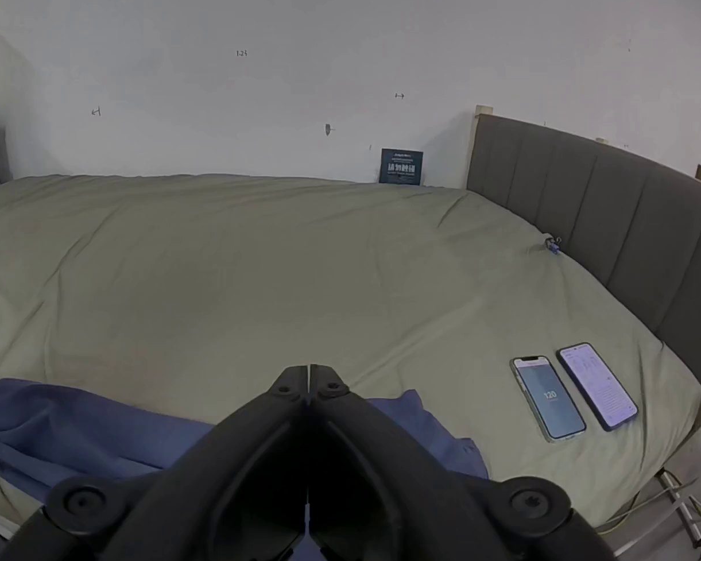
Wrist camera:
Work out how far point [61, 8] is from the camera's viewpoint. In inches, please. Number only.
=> 24.9
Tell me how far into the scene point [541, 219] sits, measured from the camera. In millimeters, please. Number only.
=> 809
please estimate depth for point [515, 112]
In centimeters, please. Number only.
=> 121.6
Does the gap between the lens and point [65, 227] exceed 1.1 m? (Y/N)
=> N
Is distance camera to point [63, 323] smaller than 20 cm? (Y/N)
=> N
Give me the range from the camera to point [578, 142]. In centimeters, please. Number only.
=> 64.3
